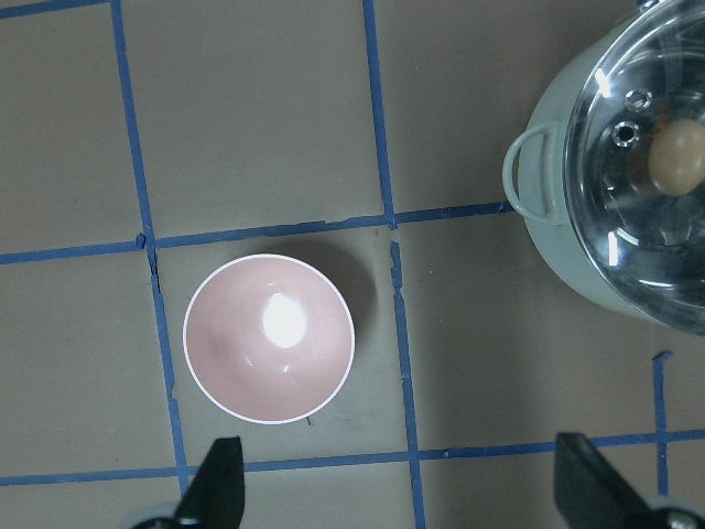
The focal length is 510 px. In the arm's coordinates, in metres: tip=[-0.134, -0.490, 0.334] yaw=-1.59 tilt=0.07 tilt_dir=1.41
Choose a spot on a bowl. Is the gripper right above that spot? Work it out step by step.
Bowl: at (270, 333)
Going straight down, the gripper lands at: (393, 292)
Error right in the image ≈ -0.121 m
Error up in the image ≈ -0.040 m
Image right, in the arm's axes = (cos(yaw), sin(yaw)) = (cos(-1.59), sin(-1.59)) = (-0.019, -1.000)
Image up, in the arm's axes = (-sin(yaw), cos(yaw)) = (1.000, -0.019)
Move = error right × image right + error up × image up = -0.121 × (-0.019, -1.000) + (-0.040) × (1.000, -0.019) = (-0.038, 0.122) m
Target = tip + move = (-0.134, -0.490) + (-0.038, 0.122) = (-0.172, -0.368) m
Distance to move = √((-0.038)² + 0.122²) = 0.128 m
Lined up (within 0.02 m)? 0.128 ≥ 0.02, so no
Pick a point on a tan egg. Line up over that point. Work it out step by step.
Tan egg: at (676, 151)
Going straight down, the gripper lands at: (393, 292)
Error right in the image ≈ 0.217 m
Error up in the image ≈ 0.121 m
Image right, in the arm's axes = (cos(yaw), sin(yaw)) = (cos(-1.59), sin(-1.59)) = (-0.019, -1.000)
Image up, in the arm's axes = (-sin(yaw), cos(yaw)) = (1.000, -0.019)
Move = error right × image right + error up × image up = 0.217 × (-0.019, -1.000) + 0.121 × (1.000, -0.019) = (0.117, -0.219) m
Target = tip + move = (-0.134, -0.490) + (0.117, -0.219) = (-0.017, -0.709) m
Distance to move = √(0.117² + (-0.219)²) = 0.248 m
Lined up already (within 0.02 m)? 0.248 ≥ 0.02, so no
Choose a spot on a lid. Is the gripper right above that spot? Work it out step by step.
Lid: at (635, 140)
Going straight down, the gripper lands at: (393, 292)
Error right in the image ≈ 0.195 m
Error up in the image ≈ 0.133 m
Image right, in the arm's axes = (cos(yaw), sin(yaw)) = (cos(-1.59), sin(-1.59)) = (-0.019, -1.000)
Image up, in the arm's axes = (-sin(yaw), cos(yaw)) = (1.000, -0.019)
Move = error right × image right + error up × image up = 0.195 × (-0.019, -1.000) + 0.133 × (1.000, -0.019) = (0.129, -0.198) m
Target = tip + move = (-0.134, -0.490) + (0.129, -0.198) = (-0.005, -0.688) m
Distance to move = √(0.129² + (-0.198)²) = 0.236 m
Lined up (within 0.02 m)? 0.236 ≥ 0.02, so no
